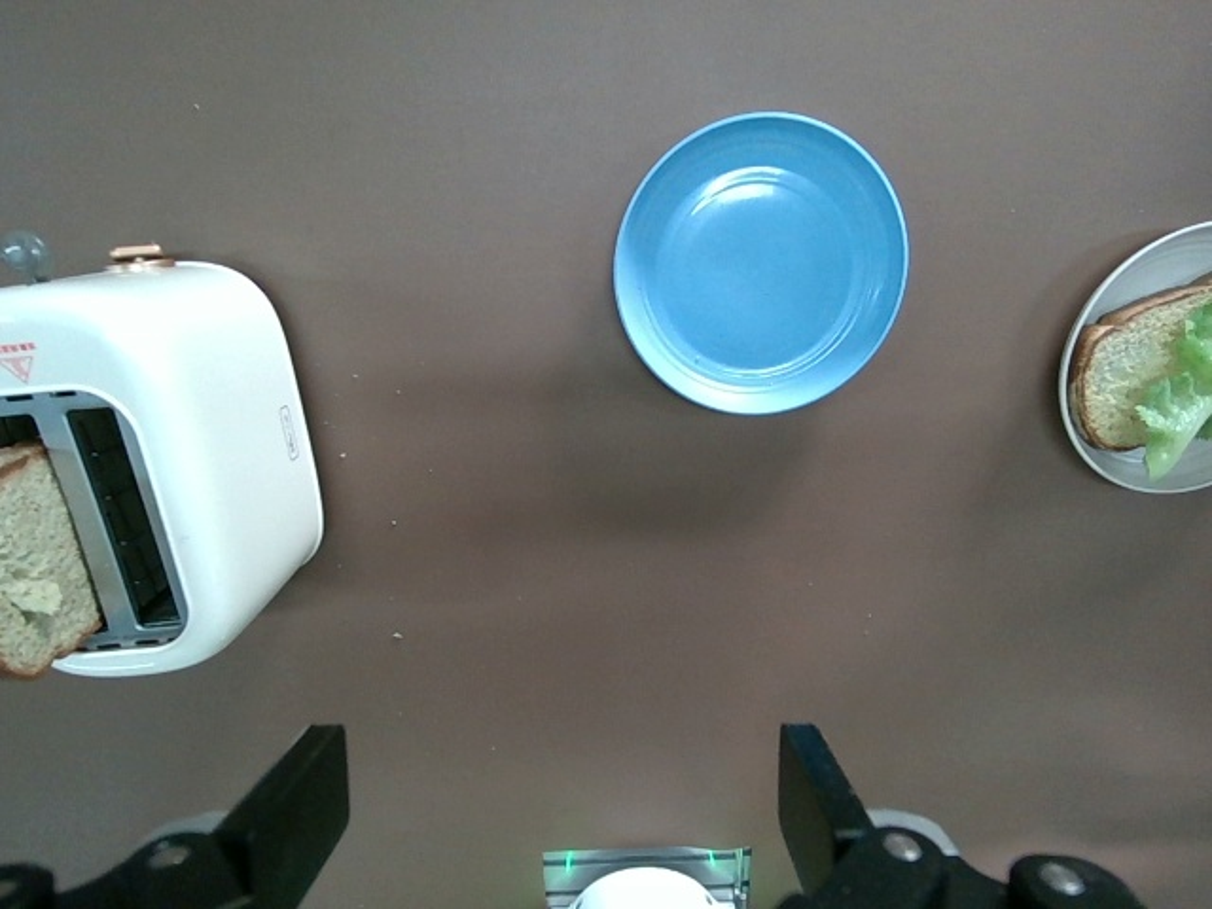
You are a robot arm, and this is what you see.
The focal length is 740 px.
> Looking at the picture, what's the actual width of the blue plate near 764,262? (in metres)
around 0.198 m
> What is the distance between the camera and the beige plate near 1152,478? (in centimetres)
around 55.3 cm
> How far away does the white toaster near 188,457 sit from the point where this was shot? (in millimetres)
around 390 mm
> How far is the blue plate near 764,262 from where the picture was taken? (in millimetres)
around 510 mm
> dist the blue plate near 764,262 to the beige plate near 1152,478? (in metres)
around 0.344 m
